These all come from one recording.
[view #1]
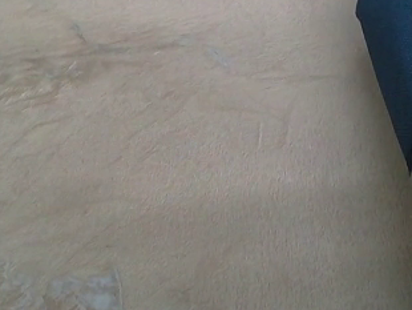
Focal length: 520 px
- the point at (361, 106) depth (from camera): 18.9 centimetres
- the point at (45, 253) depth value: 17.2 centimetres
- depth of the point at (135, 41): 21.8 centimetres
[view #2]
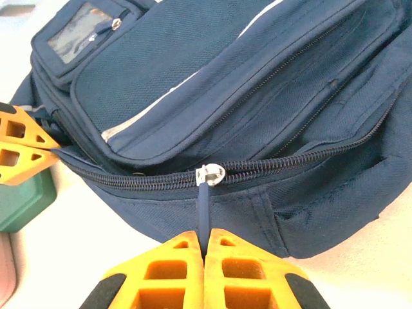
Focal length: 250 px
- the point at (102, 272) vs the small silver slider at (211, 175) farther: the point at (102, 272)
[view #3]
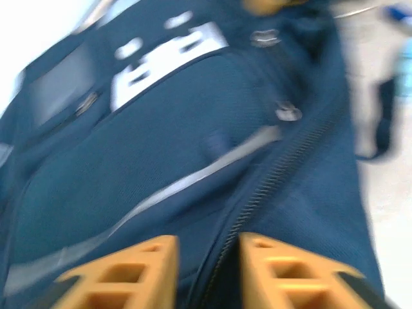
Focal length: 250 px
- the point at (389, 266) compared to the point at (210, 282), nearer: the point at (210, 282)
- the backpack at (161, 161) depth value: 19.3 centimetres
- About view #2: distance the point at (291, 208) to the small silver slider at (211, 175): 6.8 centimetres
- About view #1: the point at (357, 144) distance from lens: 18.0 centimetres
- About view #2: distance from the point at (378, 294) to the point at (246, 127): 13.2 centimetres
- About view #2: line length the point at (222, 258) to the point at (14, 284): 28.8 centimetres
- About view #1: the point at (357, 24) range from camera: 21.0 centimetres
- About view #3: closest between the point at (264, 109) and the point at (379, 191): the point at (264, 109)
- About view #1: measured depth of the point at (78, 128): 19.7 centimetres
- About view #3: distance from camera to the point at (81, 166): 22.0 centimetres
